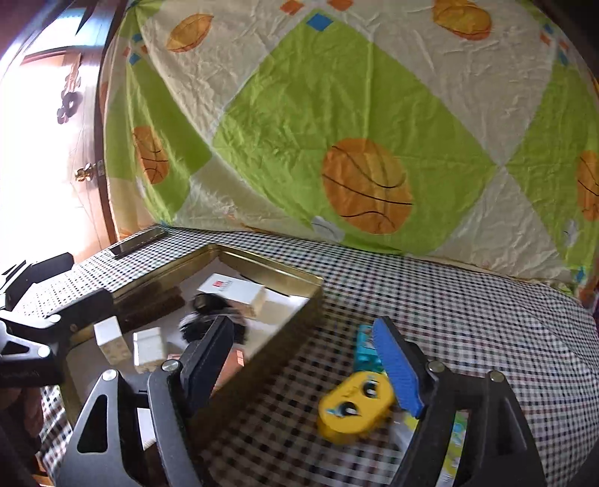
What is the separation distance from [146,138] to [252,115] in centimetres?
31.8

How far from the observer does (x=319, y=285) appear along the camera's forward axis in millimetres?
241

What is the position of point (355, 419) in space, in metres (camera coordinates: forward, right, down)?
(0.128, 0.037, 0.112)

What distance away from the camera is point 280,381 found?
0.624 ft

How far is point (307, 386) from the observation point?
186 millimetres

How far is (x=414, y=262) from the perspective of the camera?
398 mm

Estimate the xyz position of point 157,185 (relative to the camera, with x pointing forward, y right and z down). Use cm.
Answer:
(47.1, -36.1, -18.1)

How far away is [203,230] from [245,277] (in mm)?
269

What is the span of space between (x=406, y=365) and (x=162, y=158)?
602mm

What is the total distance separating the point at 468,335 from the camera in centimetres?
22.6

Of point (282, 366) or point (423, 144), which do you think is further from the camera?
point (423, 144)

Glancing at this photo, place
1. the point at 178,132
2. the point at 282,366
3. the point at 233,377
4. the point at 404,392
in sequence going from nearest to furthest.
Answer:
the point at 404,392, the point at 233,377, the point at 282,366, the point at 178,132

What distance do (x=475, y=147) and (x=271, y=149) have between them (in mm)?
353

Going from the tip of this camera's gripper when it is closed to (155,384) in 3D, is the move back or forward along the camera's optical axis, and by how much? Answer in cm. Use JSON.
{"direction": "back", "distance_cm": 7.2}

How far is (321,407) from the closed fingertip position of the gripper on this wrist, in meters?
0.072

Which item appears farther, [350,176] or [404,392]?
[350,176]

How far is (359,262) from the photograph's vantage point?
0.394 metres

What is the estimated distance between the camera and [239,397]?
149mm

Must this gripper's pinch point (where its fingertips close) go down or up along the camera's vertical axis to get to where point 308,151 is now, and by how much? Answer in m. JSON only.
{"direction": "up", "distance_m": 0.214}

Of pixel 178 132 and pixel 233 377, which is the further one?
pixel 178 132

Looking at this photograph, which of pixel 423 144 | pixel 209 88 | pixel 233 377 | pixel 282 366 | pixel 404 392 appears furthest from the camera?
pixel 209 88

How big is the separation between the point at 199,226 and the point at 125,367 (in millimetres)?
395

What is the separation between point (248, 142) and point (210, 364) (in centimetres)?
39.6

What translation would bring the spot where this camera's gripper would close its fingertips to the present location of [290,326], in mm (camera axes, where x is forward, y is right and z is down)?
(68, -11, 24)

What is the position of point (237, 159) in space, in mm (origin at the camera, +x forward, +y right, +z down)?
(405, -126, -192)

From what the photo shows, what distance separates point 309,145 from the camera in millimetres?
350

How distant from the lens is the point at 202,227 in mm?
510
